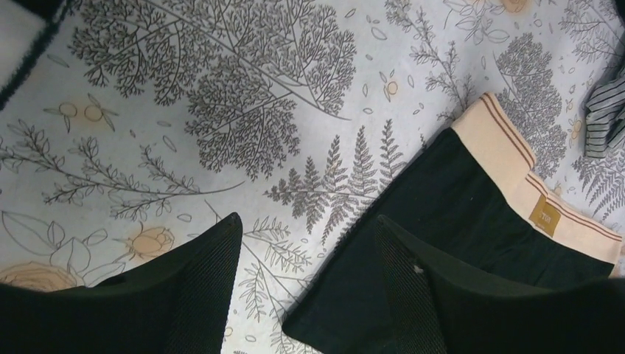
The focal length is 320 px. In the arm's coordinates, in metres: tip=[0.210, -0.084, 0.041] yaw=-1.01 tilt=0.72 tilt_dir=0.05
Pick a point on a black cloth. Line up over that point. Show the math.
Black cloth: at (444, 200)
Where the gripper would land: (284, 197)
Gap right in the image ≈ 0.118 m
Gap up in the image ≈ -0.016 m
Image right, in the arm's axes = (cos(yaw), sin(yaw)) = (cos(-1.01), sin(-1.01)) = (0.532, -0.847)
Image up, in the arm's axes = (-sin(yaw), cos(yaw)) = (0.847, 0.532)
Move = gap right * image right + gap up * image up = 0.118 * (0.532, -0.847) + (-0.016) * (0.847, 0.532) = (0.049, -0.108) m
New position = tip + move = (0.210, -0.084) + (0.049, -0.108) = (0.259, -0.192) m
Length of the move = sqrt(0.049^2 + (-0.108)^2) = 0.119 m
Lined up before moving (within 0.02 m)? 0.119 >= 0.02, so no
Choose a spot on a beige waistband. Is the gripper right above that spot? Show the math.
Beige waistband: at (495, 144)
Where the gripper would land: (284, 197)
Gap right in the image ≈ 0.151 m
Gap up in the image ≈ 0.024 m
Image right, in the arm's axes = (cos(yaw), sin(yaw)) = (cos(-1.01), sin(-1.01)) = (0.532, -0.847)
Image up, in the arm's axes = (-sin(yaw), cos(yaw)) = (0.847, 0.532)
Move = gap right * image right + gap up * image up = 0.151 * (0.532, -0.847) + 0.024 * (0.847, 0.532) = (0.101, -0.115) m
New position = tip + move = (0.210, -0.084) + (0.101, -0.115) = (0.311, -0.199) m
Length of the move = sqrt(0.101^2 + (-0.115)^2) = 0.153 m
Lined up (within 0.02 m)? 0.153 >= 0.02, so no
